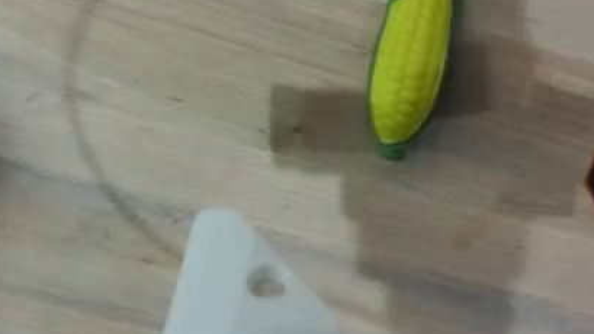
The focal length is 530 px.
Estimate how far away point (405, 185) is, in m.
0.290
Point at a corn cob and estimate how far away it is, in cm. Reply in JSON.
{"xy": [411, 53], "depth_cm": 23.7}
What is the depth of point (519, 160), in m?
0.285
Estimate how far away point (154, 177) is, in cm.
29.5
